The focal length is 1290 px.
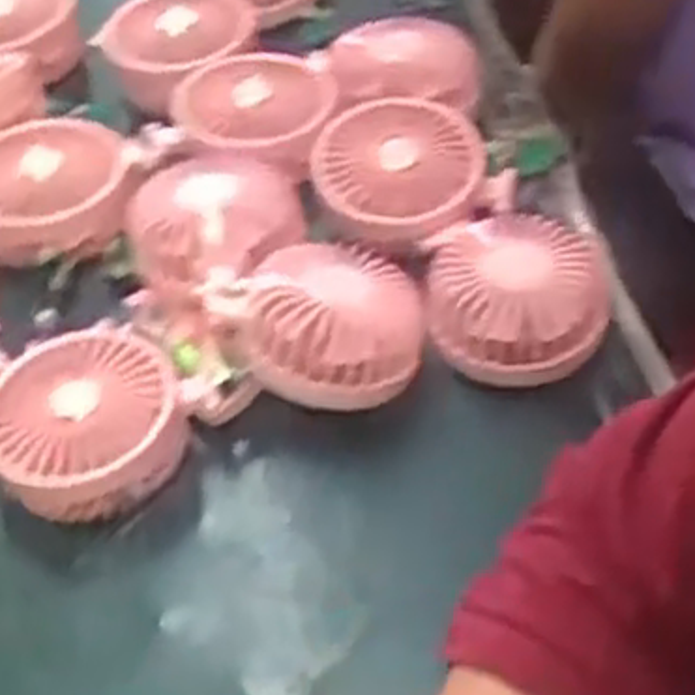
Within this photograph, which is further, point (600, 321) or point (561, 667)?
point (600, 321)

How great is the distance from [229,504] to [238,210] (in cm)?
14.8

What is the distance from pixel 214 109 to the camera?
2.374 feet

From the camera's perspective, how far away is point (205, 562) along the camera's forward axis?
57.3 cm

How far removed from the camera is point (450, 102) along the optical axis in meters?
0.722

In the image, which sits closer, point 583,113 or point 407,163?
point 407,163

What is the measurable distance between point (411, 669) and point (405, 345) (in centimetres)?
16.2

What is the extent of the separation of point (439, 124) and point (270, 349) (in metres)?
0.178

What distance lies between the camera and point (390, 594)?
1.874ft

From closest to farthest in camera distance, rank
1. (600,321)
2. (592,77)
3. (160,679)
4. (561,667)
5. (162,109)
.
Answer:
1. (561,667)
2. (160,679)
3. (600,321)
4. (162,109)
5. (592,77)

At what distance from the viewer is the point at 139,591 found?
570 mm

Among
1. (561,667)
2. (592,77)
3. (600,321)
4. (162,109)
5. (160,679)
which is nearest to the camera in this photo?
(561,667)

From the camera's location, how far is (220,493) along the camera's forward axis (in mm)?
609

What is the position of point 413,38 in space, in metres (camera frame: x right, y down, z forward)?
(0.038, -0.173, 0.739)

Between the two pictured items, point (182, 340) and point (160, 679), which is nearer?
point (160, 679)

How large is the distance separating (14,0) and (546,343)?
41.1 centimetres

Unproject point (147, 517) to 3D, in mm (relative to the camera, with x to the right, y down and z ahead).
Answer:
(-91, 79, 596)

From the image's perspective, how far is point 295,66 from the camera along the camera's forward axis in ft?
2.462

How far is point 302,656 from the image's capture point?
1.735 ft

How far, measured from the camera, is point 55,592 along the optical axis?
0.576m

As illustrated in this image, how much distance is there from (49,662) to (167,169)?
0.869ft

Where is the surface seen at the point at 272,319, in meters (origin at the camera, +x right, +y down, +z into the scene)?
(-0.034, -0.012, 0.596)

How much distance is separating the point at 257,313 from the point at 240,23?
0.847 feet
